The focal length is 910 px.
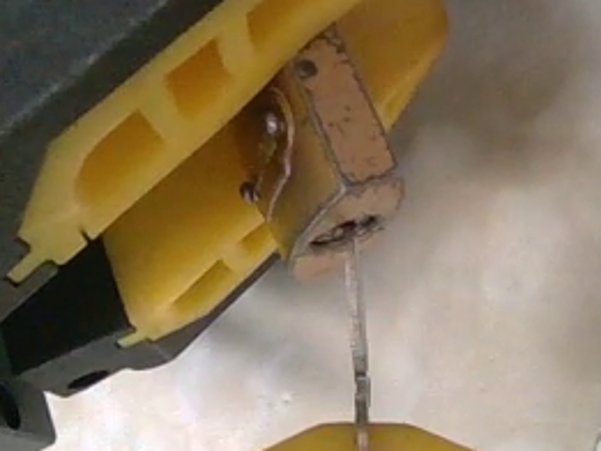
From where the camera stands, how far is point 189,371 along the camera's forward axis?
8.06 inches

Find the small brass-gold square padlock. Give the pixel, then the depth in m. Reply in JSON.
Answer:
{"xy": [339, 166], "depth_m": 0.095}

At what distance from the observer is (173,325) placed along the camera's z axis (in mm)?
125

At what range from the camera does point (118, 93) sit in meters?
0.080

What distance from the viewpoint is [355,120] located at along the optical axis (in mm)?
98

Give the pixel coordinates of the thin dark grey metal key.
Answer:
(360, 353)

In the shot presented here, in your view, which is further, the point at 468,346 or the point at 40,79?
the point at 468,346

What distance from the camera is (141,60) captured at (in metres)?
0.079

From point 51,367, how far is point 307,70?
0.166ft

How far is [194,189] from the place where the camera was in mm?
114

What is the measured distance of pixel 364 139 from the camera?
0.097 meters

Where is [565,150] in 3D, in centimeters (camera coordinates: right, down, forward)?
(3.9, -1.1, 13.0)

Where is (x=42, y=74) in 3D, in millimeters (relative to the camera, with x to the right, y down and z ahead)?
(-21, -12, 75)

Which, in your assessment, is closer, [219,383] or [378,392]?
[378,392]

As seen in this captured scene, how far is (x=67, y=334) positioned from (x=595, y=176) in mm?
73

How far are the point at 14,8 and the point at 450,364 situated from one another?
89 millimetres

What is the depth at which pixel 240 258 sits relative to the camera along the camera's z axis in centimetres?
12.7

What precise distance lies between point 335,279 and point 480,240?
0.036 meters

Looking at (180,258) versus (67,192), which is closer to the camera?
(67,192)
